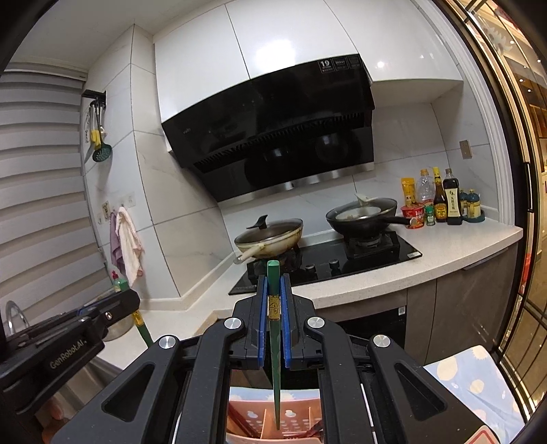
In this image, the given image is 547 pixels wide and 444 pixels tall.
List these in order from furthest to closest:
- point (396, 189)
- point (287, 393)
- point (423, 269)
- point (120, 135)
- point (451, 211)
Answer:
point (396, 189) > point (451, 211) > point (120, 135) > point (423, 269) > point (287, 393)

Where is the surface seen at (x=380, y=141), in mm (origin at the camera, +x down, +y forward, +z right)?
(-487, 994, 585)

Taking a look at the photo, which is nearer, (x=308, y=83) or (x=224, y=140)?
(x=308, y=83)

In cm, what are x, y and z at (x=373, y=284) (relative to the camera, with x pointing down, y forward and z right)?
(16.7, 58.6, 30.1)

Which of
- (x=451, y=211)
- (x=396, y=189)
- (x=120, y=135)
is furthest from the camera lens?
(x=396, y=189)

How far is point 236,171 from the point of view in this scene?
1040 millimetres

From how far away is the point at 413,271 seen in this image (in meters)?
0.562

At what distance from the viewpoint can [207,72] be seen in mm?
706

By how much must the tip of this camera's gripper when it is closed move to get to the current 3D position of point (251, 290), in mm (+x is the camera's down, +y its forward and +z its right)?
(195, 659, -90)

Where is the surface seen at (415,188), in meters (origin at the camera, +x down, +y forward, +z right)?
(-0.233, 0.988, 0.789)

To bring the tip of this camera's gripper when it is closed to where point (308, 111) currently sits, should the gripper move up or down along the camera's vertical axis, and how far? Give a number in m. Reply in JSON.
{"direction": "up", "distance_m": 0.495}

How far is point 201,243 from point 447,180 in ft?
4.014

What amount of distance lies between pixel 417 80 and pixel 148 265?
4.441ft

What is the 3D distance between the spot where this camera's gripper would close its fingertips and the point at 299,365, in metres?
0.068

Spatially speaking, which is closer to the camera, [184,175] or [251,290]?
[251,290]

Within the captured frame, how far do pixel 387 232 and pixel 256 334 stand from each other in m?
0.850

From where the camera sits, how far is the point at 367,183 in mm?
1061

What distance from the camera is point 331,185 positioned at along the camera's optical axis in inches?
43.42

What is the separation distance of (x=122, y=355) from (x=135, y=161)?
70.9 centimetres

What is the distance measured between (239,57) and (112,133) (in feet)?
2.121

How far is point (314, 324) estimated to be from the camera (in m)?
0.074

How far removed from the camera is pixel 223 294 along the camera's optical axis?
829 millimetres

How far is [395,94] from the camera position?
0.734 meters

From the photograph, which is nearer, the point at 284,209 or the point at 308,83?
the point at 308,83

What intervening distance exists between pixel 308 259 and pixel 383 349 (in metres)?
0.917

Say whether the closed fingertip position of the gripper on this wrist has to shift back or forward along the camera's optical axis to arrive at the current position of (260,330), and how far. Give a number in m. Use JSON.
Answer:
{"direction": "back", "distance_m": 0.053}

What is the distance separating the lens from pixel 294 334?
72 millimetres
